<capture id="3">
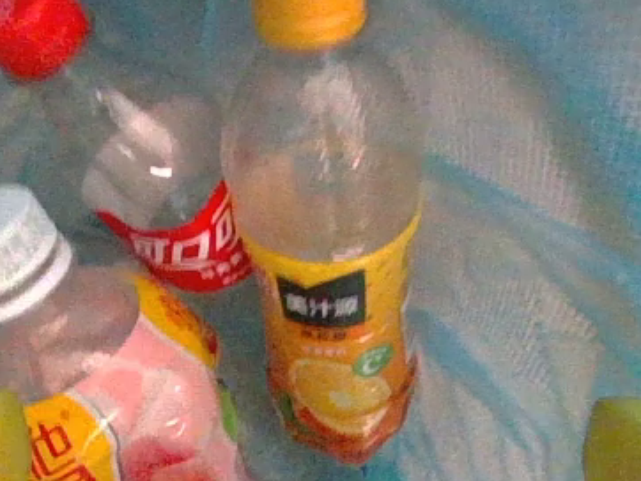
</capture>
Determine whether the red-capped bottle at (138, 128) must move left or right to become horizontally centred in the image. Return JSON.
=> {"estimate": "right"}
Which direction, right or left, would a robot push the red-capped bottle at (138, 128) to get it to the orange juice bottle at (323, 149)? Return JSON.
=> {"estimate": "right"}
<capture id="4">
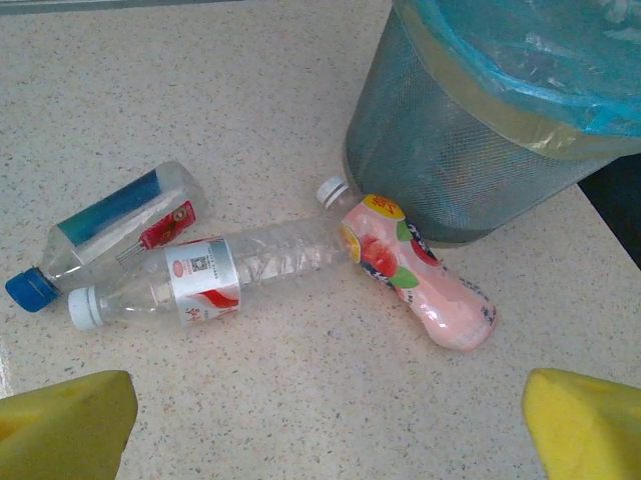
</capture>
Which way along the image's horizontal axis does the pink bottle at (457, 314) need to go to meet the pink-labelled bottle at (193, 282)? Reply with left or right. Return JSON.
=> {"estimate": "left"}
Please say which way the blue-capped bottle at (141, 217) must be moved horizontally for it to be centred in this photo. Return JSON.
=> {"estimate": "right"}
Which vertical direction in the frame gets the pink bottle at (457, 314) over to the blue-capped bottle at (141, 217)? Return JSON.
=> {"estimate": "up"}
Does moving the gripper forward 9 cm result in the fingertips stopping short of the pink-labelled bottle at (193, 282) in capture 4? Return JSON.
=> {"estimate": true}
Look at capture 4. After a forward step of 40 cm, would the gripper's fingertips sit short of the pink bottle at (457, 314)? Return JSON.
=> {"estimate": false}
